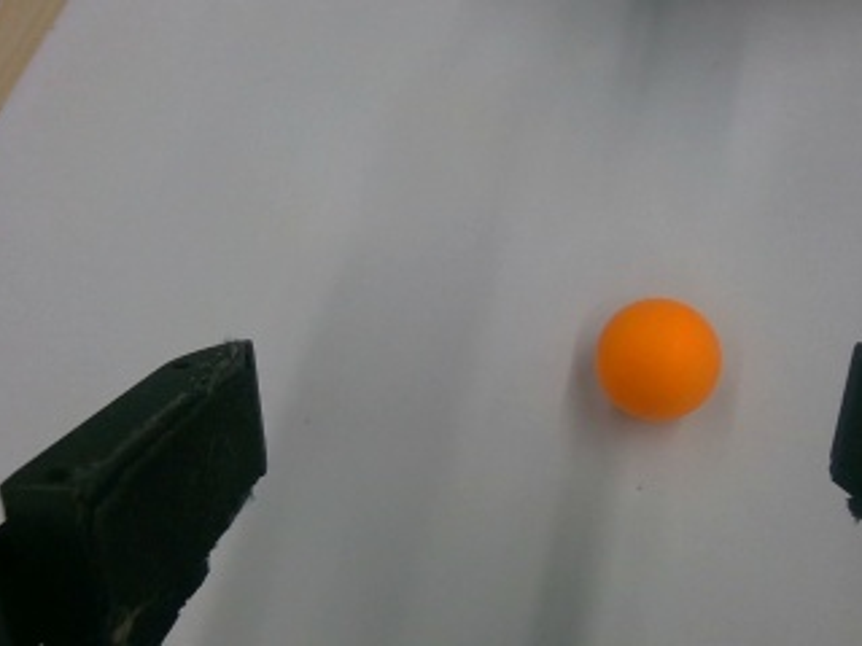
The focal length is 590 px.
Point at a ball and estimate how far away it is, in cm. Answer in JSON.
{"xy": [658, 359], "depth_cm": 18.1}
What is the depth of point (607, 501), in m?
0.205
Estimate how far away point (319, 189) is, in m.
0.277
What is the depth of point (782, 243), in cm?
22.7
